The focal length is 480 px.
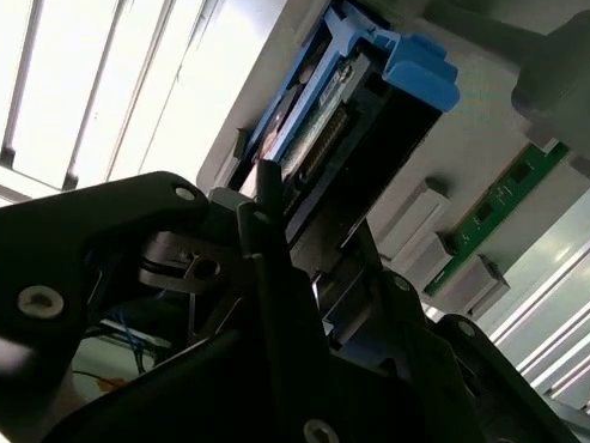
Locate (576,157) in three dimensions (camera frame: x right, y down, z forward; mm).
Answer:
(158, -36, 274)

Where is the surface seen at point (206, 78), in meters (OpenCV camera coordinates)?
(-0.049, -0.079, 0.261)

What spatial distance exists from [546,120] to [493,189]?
0.540ft

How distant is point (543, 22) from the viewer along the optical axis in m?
0.244

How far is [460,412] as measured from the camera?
8.2 cm

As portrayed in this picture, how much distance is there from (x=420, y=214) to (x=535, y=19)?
115 mm

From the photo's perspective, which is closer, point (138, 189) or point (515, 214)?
point (138, 189)

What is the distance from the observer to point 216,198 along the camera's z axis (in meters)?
0.130

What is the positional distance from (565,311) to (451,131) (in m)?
0.174

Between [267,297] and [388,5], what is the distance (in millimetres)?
198

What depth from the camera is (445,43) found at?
24.6 cm

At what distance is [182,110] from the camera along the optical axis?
0.270 m

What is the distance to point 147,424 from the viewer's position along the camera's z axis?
0.063m

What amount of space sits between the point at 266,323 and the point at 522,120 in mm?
239

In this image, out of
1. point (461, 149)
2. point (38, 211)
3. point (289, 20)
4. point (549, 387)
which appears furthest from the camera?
point (549, 387)

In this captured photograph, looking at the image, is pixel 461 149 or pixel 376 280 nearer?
pixel 376 280

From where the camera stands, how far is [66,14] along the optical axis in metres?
0.244

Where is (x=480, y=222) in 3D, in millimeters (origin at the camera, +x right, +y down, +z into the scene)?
(109, 1, 284)

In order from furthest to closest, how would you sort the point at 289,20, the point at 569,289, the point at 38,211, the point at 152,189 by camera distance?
the point at 569,289, the point at 289,20, the point at 152,189, the point at 38,211

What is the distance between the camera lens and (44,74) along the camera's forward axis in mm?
259

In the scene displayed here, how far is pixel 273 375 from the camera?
71mm

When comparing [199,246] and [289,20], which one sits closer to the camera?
[199,246]

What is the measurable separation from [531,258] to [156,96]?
0.260 metres
